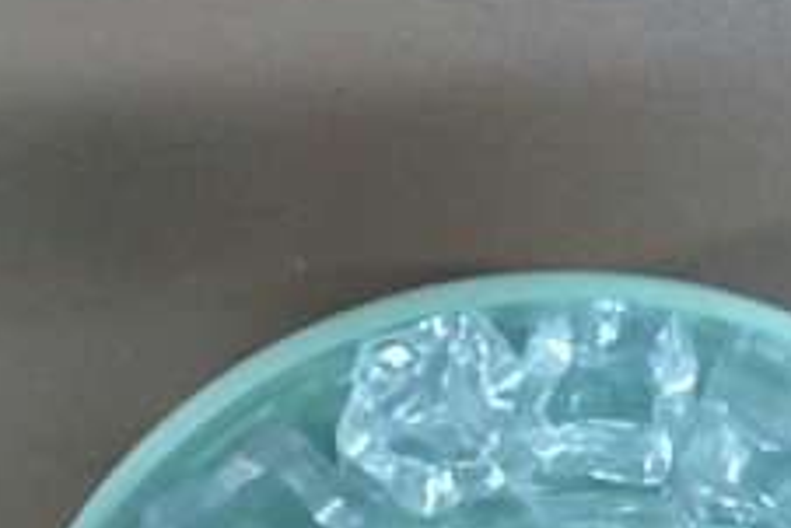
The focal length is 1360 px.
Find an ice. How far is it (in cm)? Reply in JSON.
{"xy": [435, 386], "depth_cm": 16.0}
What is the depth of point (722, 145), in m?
0.196
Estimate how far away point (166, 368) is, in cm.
20.1
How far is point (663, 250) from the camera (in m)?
0.199
